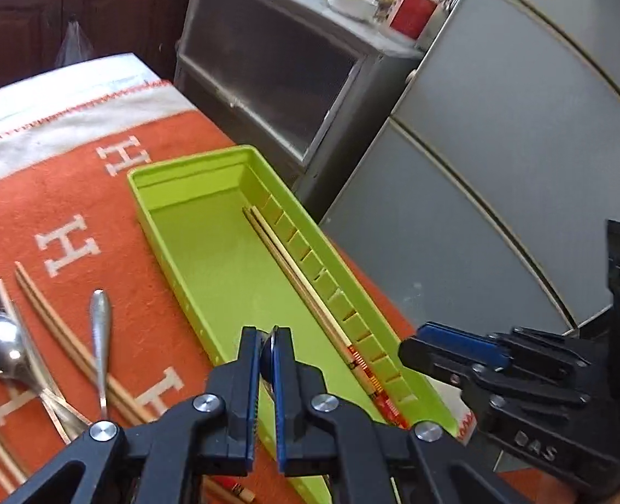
- How much extra depth does pixel column 85, row 14 have over pixel column 286, row 190 in cm? Roughly is fine.
- approx. 27 cm
- how far between pixel column 280, row 197 and pixel column 340, row 309
In cm, please. Roughly is fine.
- approx. 11 cm
- Checking: how far is pixel column 57, row 37 from my camera right now in cm? Roughly is fine.
- approx. 54 cm
- Determine whether pixel column 129, row 111 is positioned at a distance of less than 25 cm from the camera. (Y/N)
- N
